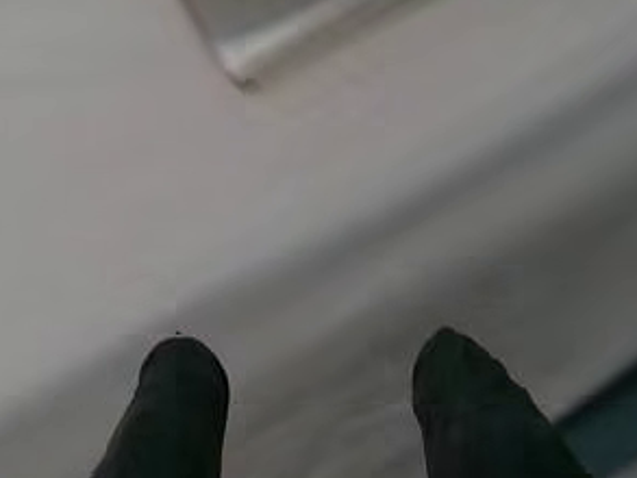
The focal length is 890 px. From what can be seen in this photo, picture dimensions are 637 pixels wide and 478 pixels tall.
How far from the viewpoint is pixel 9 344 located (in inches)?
11.98

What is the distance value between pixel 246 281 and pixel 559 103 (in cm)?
12.1

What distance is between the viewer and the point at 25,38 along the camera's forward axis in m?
0.388

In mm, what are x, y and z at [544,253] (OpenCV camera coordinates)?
(79, 5, 320)

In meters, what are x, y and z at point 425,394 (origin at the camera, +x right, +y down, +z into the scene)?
(0.012, 0.018, 0.102)

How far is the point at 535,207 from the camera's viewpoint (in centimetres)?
30.9

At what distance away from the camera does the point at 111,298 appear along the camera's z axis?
304 millimetres

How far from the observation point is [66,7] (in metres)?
0.392

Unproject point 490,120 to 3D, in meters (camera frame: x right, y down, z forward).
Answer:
(0.058, -0.041, 0.307)

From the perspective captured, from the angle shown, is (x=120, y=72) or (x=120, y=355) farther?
(x=120, y=72)

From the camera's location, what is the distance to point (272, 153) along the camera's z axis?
0.319m

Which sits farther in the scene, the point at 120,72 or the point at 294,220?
the point at 120,72

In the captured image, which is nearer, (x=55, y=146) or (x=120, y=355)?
(x=120, y=355)

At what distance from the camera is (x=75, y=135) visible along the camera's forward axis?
34.8cm

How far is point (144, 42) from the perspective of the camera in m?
0.367

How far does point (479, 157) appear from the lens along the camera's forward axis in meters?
0.303

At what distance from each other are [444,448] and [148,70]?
0.294 meters

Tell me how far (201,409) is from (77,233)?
245 millimetres

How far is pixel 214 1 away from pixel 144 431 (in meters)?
0.277

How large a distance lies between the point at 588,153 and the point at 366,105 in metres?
0.077

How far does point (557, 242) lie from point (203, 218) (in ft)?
0.410
